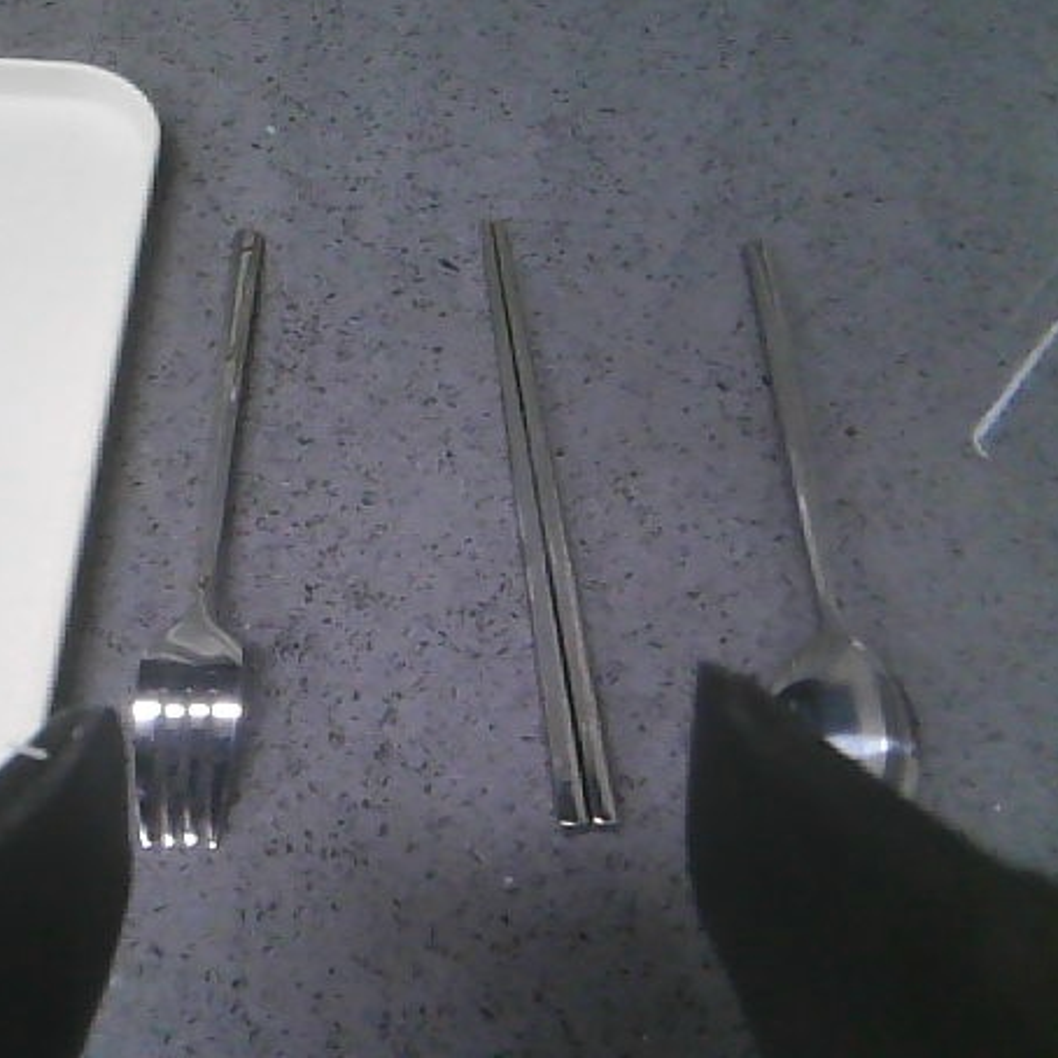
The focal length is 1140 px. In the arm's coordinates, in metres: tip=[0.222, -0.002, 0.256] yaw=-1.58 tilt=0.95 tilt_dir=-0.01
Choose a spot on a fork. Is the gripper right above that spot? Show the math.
Fork: pixel (196, 674)
Going straight down, the gripper lands at: (427, 1022)
Error right in the picture ≈ -0.054 m
Error up in the picture ≈ 0.075 m
Picture right, in the arm's axes = (cos(yaw), sin(yaw)) = (cos(-1.58), sin(-1.58)) = (-0.009, -1.000)
Picture up, in the arm's axes = (-sin(yaw), cos(yaw)) = (1.000, -0.009)
Move = error right * picture right + error up * picture up = -0.054 * (-0.009, -1.000) + 0.075 * (1.000, -0.009) = (0.075, 0.053) m
Target = tip + move = (0.222, -0.002) + (0.075, 0.053) = (0.297, 0.051) m
Distance to move = sqrt(0.075^2 + 0.053^2) = 0.092 m
Lined up (within 0.02 m)? 0.092 >= 0.02, so no
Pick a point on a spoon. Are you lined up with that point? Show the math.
Spoon: pixel (833, 683)
Going straight down, the gripper lands at: (427, 1022)
Error right in the picture ≈ 0.100 m
Error up in the picture ≈ 0.075 m
Picture right, in the arm's axes = (cos(yaw), sin(yaw)) = (cos(-1.58), sin(-1.58)) = (-0.009, -1.000)
Picture up, in the arm's axes = (-sin(yaw), cos(yaw)) = (1.000, -0.009)
Move = error right * picture right + error up * picture up = 0.100 * (-0.009, -1.000) + 0.075 * (1.000, -0.009) = (0.074, -0.101) m
Target = tip + move = (0.222, -0.002) + (0.074, -0.101) = (0.296, -0.103) m
Distance to move = sqrt(0.074^2 + (-0.101)^2) = 0.125 m
Lined up (within 0.02 m)? 0.125 >= 0.02, so no
